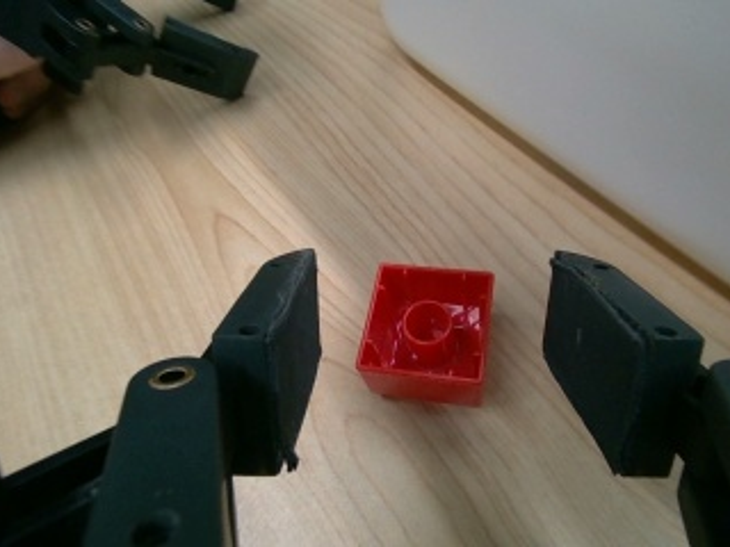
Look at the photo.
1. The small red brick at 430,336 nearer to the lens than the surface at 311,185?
yes
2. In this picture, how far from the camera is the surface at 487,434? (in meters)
~0.132 meters
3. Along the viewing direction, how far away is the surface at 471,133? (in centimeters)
~19.1 centimeters
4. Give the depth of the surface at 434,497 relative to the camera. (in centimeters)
~12.6 centimeters
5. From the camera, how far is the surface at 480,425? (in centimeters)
~13.3 centimeters
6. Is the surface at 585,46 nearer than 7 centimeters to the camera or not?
no
